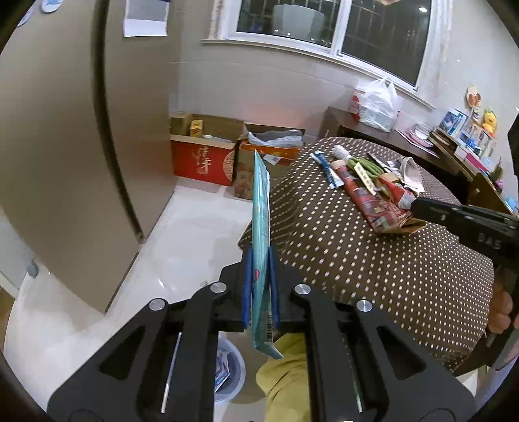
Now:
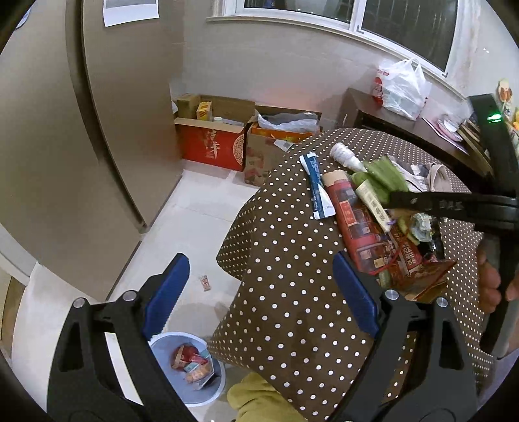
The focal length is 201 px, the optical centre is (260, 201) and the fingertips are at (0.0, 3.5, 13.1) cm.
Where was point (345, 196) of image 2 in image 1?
[348, 174]
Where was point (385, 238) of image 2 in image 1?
[378, 198]
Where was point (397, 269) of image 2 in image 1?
[389, 215]
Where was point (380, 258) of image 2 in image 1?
[377, 207]
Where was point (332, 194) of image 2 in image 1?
[339, 173]
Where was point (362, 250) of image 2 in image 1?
[365, 203]
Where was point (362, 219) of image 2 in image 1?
[361, 186]
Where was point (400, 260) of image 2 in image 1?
[390, 211]
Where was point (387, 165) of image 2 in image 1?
[369, 160]
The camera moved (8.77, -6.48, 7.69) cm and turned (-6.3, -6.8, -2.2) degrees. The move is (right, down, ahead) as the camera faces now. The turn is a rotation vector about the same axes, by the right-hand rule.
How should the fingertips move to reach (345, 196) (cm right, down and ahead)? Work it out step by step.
In image 1: (348, 174)
Lens distortion: too large to triangulate
Estimated depth ≈ 20.0 cm
Right of the camera ≈ 8.9 cm
Down from the camera ≈ -0.6 cm
From the fingertips = (right, down, depth) - fingertips = (8.9, -0.6, 20.0) - (0.0, 3.5, 13.1) = (8.9, -4.1, 6.9) cm
Between the fingers? no
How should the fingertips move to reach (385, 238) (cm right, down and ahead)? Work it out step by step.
In image 1: (378, 198)
Lens distortion: too large to triangulate
Estimated depth ≈ 17.4 cm
Right of the camera ≈ 12.7 cm
Down from the camera ≈ 3.7 cm
From the fingertips = (right, down, depth) - fingertips = (12.7, 3.7, 17.4) - (0.0, 3.5, 13.1) = (12.7, 0.2, 4.3) cm
Between the fingers? no
